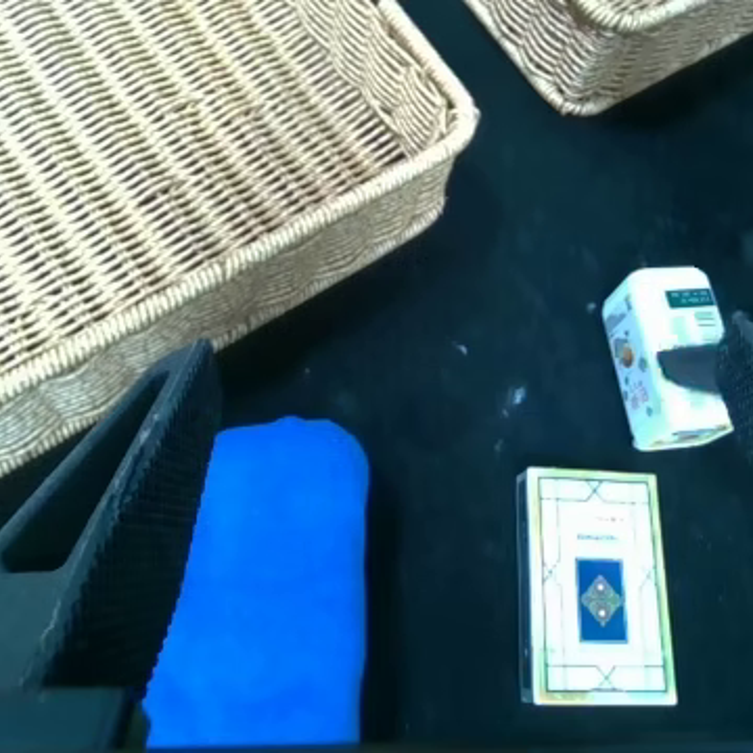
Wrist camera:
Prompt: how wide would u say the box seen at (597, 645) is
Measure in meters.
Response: Approximately 0.062 meters.

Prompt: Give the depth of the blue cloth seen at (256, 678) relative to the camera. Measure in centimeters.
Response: Approximately 22.2 centimeters.

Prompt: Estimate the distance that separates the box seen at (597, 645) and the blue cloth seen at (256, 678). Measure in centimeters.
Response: Approximately 13.7 centimeters.

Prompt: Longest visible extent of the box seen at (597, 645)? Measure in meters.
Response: Approximately 0.093 meters.

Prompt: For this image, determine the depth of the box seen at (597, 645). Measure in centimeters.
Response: Approximately 27.3 centimeters.

